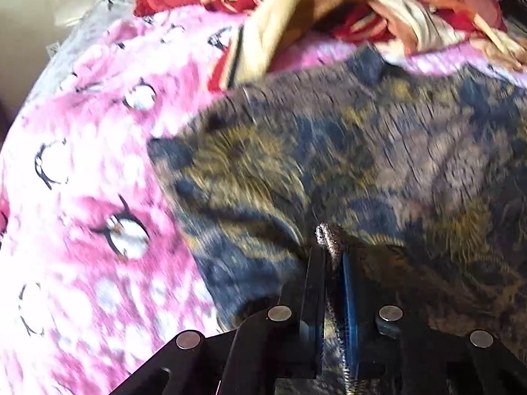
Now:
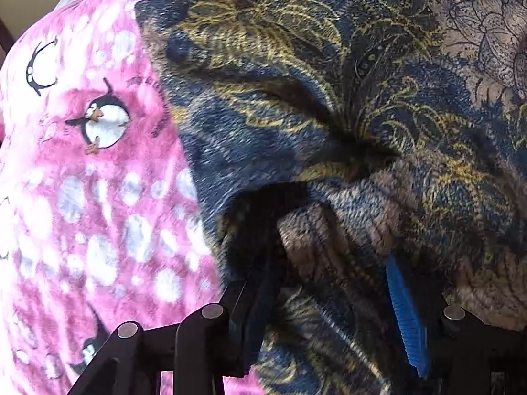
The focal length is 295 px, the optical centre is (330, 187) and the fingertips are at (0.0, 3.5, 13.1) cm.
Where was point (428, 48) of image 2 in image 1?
[367, 186]
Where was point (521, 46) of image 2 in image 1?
[441, 169]
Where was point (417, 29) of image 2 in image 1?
[359, 172]
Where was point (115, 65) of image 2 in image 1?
[127, 185]
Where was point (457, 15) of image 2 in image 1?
[391, 153]
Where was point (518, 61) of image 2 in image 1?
[437, 183]
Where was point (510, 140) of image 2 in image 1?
[427, 253]
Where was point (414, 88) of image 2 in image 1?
[354, 219]
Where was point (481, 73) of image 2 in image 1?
[406, 199]
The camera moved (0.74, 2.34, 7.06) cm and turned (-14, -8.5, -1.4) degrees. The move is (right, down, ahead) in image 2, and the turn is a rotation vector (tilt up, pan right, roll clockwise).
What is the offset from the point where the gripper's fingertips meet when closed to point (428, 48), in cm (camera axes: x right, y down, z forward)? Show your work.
In image 1: (367, 186)
Lens distortion: too large to triangulate
Depth ≈ 14.6 cm
Right of the camera ≈ 5.5 cm
Down from the camera ≈ -7.9 cm
Offset = (right, down, depth) - fingertips = (5.5, -7.9, 14.6) - (0.0, 3.5, 13.1) = (5.5, -11.4, 1.5) cm
Between the fingers? no
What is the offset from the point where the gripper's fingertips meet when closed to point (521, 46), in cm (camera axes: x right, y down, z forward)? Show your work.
In image 1: (441, 169)
Lens distortion: too large to triangulate
Depth ≈ 14.6 cm
Right of the camera ≈ 12.5 cm
Down from the camera ≈ -9.2 cm
Offset = (right, down, depth) - fingertips = (12.5, -9.2, 14.6) - (0.0, 3.5, 13.1) = (12.5, -12.7, 1.5) cm
Between the fingers? no
